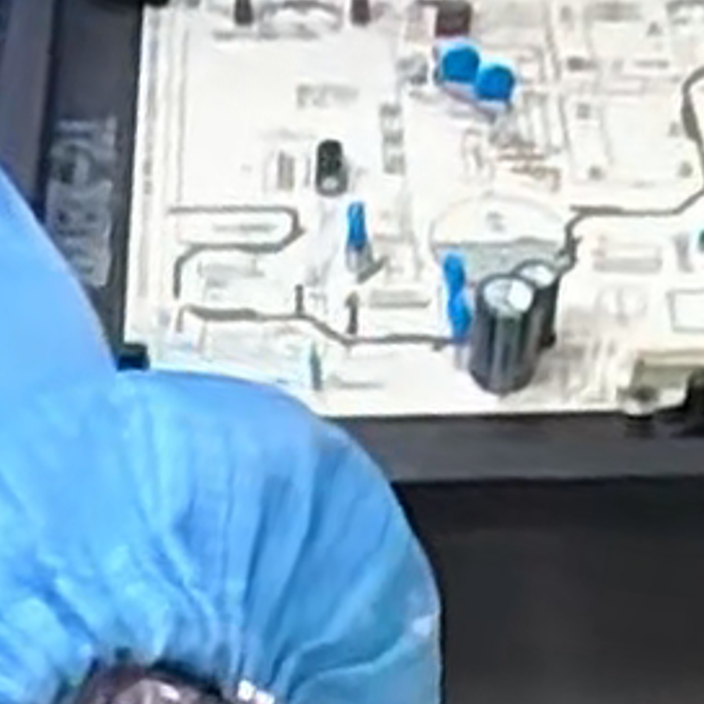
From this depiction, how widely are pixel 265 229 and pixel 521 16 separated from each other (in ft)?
0.325

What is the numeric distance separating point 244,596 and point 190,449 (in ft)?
0.069

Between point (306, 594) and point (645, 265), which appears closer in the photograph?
point (306, 594)

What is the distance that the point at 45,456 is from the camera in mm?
232

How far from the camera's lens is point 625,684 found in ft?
1.363

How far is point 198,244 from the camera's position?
1.280 feet

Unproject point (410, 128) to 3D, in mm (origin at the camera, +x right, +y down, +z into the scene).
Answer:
(13, -50, 417)

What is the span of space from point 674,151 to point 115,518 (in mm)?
224

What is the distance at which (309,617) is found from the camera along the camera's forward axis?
24.5 cm

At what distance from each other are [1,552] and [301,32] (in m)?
0.250

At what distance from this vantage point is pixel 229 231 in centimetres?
39.3

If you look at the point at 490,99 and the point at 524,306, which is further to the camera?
the point at 490,99

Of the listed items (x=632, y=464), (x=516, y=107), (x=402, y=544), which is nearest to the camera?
(x=402, y=544)

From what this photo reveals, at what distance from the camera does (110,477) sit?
0.767ft

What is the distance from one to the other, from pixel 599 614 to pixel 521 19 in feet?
0.499

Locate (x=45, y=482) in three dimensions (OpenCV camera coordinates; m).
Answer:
(-0.038, 0.016, 0.228)

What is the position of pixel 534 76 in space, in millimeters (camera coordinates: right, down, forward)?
(43, -64, 435)

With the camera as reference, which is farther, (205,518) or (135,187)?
(135,187)

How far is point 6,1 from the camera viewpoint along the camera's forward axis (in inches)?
17.76

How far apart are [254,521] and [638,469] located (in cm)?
11.6

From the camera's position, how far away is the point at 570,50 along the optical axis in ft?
1.460

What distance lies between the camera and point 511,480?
1.101 ft

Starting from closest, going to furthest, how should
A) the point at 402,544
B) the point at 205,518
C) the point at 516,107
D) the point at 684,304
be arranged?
1. the point at 205,518
2. the point at 402,544
3. the point at 684,304
4. the point at 516,107
